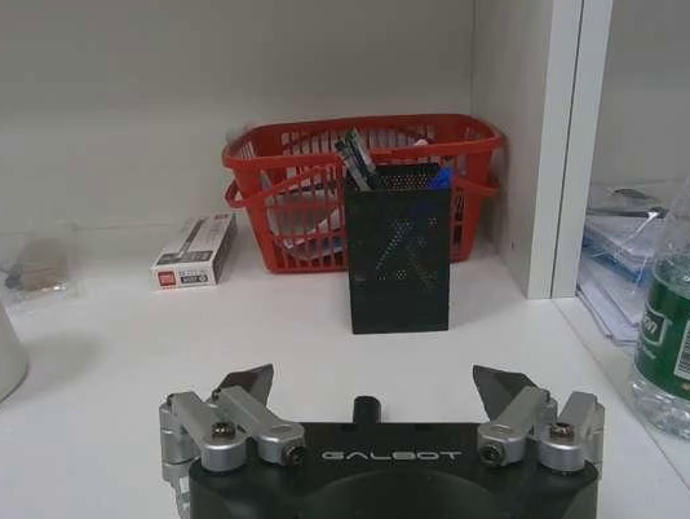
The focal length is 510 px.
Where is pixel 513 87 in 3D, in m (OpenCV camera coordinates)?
(0.139, -0.142, 0.415)

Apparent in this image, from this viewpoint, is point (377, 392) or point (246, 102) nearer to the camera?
point (377, 392)

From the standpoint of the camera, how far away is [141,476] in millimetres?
267

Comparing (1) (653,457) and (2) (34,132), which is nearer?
(1) (653,457)

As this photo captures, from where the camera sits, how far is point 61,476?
271mm

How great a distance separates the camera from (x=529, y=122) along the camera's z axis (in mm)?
381

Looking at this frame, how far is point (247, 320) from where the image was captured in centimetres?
41.1

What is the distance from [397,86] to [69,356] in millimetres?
424

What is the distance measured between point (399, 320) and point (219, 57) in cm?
37.5

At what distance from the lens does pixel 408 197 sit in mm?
333

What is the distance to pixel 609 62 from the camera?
560 millimetres

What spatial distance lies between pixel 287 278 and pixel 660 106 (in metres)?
0.475

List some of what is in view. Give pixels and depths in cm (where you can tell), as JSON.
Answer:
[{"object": "red basket", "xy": [309, 183], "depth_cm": 42.8}, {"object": "black mesh pen cup", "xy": [397, 250]}]

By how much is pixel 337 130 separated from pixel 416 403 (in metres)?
0.362

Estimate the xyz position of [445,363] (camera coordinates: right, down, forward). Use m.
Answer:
(0.067, 0.070, 0.339)

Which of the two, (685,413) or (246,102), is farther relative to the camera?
(246,102)

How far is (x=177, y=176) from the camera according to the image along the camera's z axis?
619mm

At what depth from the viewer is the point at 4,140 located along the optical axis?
60.4 cm
